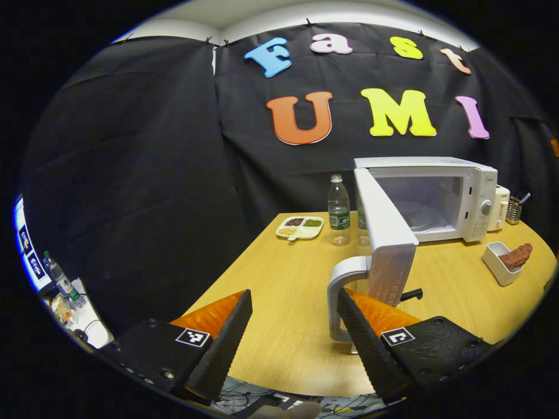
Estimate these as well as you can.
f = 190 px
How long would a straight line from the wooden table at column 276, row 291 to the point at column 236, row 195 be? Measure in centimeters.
60.6 cm.

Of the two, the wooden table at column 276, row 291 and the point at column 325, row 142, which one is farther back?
The point at column 325, row 142.

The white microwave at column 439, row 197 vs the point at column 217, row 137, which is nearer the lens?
The white microwave at column 439, row 197.

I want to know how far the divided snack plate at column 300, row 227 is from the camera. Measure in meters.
0.620 m.

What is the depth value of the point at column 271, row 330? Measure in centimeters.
25.8 cm.

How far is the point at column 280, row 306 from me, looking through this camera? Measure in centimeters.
31.5 cm.

